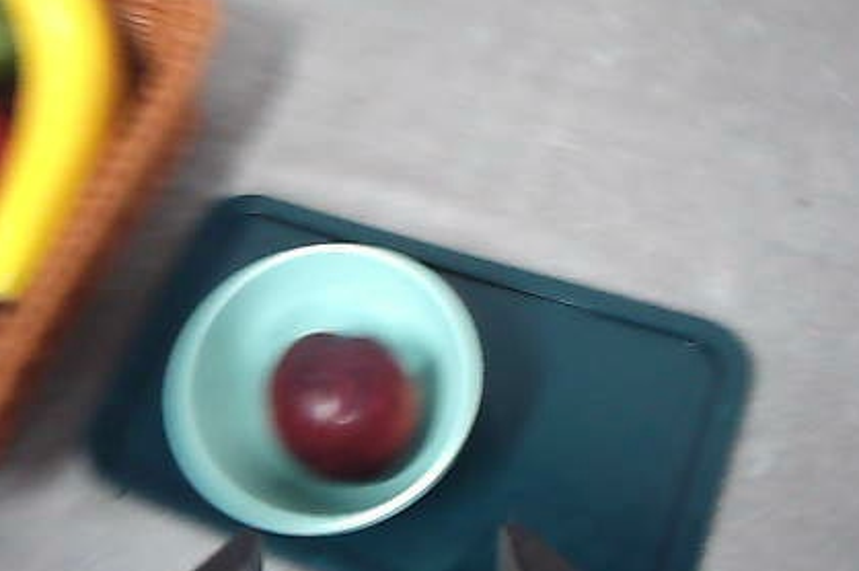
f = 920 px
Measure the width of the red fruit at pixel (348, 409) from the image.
5.9 centimetres.
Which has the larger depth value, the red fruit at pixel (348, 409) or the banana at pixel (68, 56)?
The banana.
